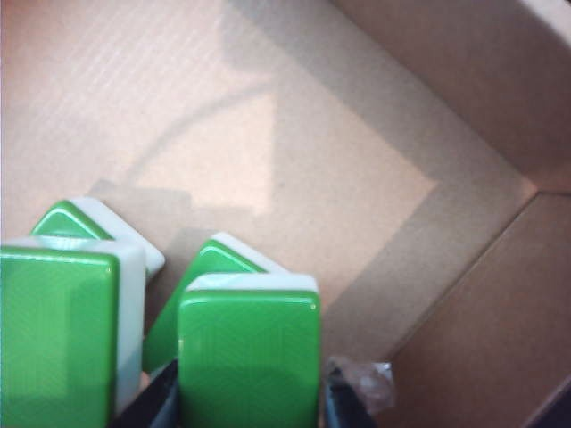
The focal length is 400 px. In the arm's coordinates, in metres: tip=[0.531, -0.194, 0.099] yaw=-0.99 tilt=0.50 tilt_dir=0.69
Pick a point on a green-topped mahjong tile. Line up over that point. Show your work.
Green-topped mahjong tile: pixel (251, 349)
Spot straight below the gripper: (253, 377)
Error right in the image ≈ 0.000 m
Error up in the image ≈ 0.009 m
Image right, in the arm's axes = (cos(yaw), sin(yaw)) = (cos(-0.99), sin(-0.99)) = (0.549, -0.836)
Image up, in the arm's axes = (-sin(yaw), cos(yaw)) = (0.836, 0.549)
Move = error right · image right + error up · image up = 0.000 · (0.549, -0.836) + 0.009 · (0.836, 0.549) = (0.008, 0.005) m
Target = tip + move = (0.531, -0.194) + (0.008, 0.005) = (0.539, -0.189) m
Length of the move = √(0.008² + 0.005²) = 0.009 m
Lined up already (within 0.02 m)? 0.009 < 0.02, so yes
